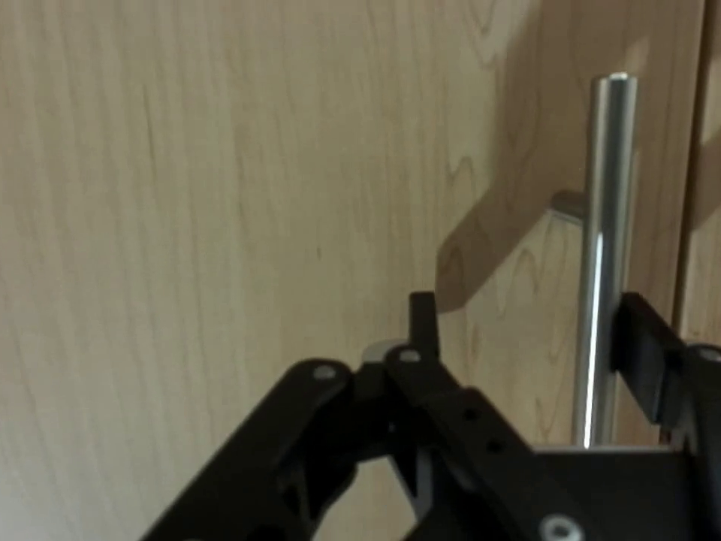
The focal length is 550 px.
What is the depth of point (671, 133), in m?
0.18
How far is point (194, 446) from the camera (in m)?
0.18
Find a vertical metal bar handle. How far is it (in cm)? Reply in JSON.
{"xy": [607, 190], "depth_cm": 15.2}
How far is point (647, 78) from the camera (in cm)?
17.8
